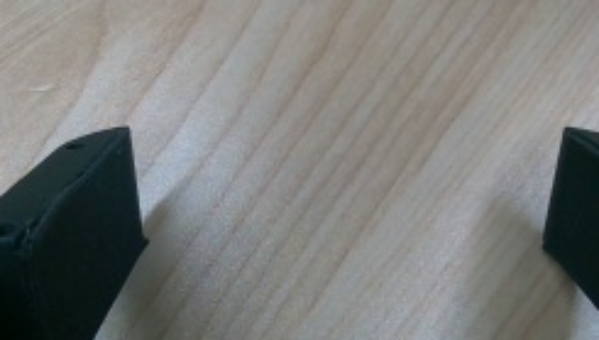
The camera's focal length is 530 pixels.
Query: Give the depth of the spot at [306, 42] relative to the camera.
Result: 121 millimetres.
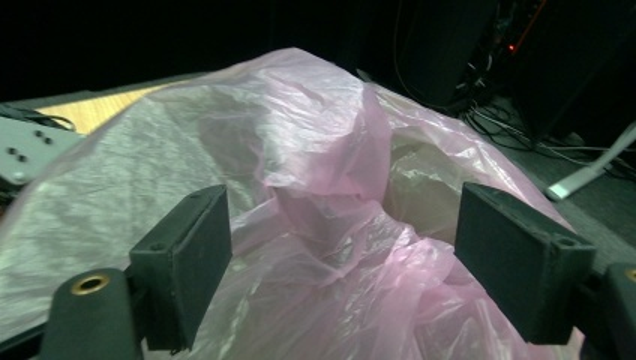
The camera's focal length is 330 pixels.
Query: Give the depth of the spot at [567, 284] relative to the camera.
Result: 64 millimetres.
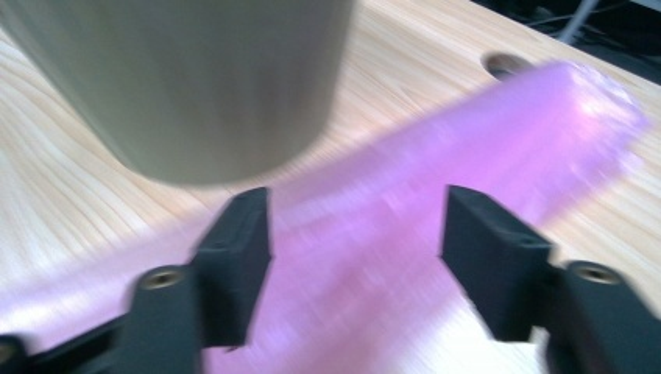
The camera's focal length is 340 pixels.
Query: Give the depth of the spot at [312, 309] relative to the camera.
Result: 164 millimetres.
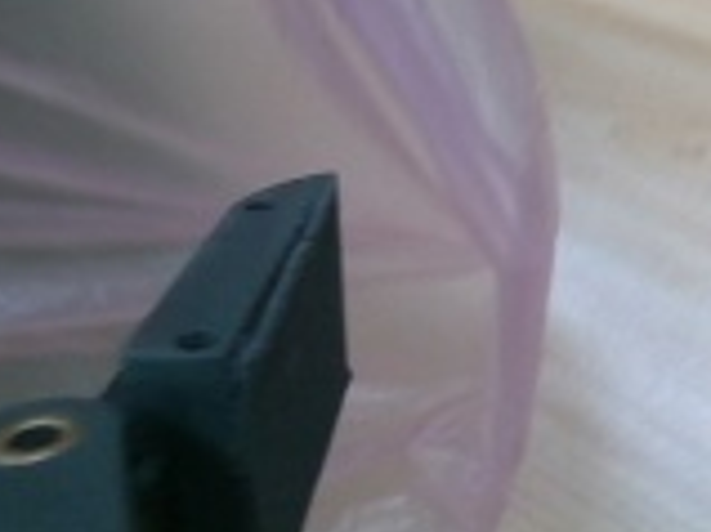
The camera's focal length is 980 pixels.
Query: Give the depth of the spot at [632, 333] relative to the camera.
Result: 223 millimetres.
